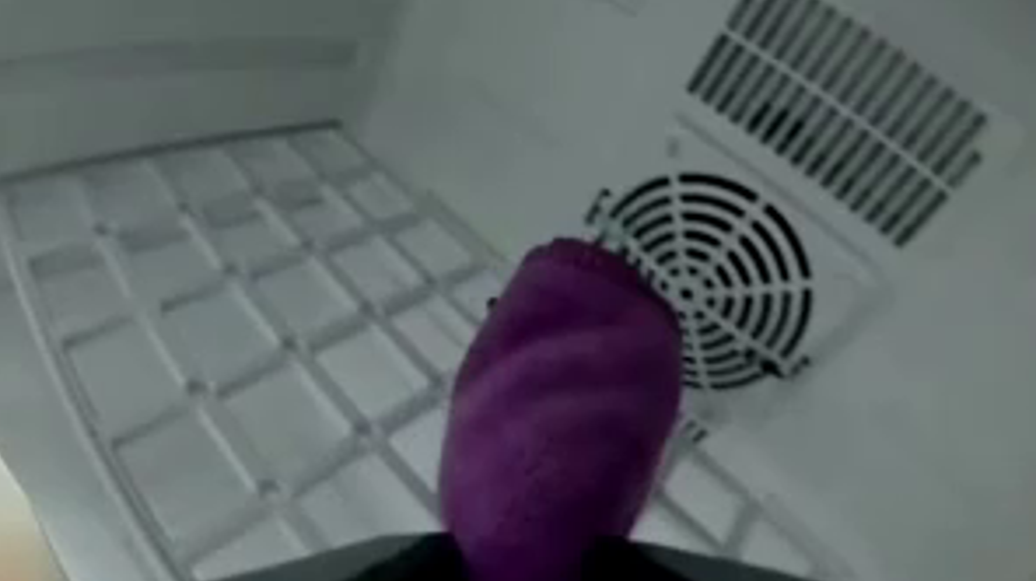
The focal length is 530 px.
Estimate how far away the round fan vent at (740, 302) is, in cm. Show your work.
Actual span ≈ 8.1 cm
Edges: (661, 176), (786, 375)
Apparent span = √((786 − 661)² + (375 − 176)²) = 235 px
Depth = focal length × actual span ÷ apparent span = 530 × 8.1 ÷ 235 = 18.3 cm
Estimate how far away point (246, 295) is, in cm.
15.8
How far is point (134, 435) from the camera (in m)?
0.111
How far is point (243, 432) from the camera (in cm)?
12.7
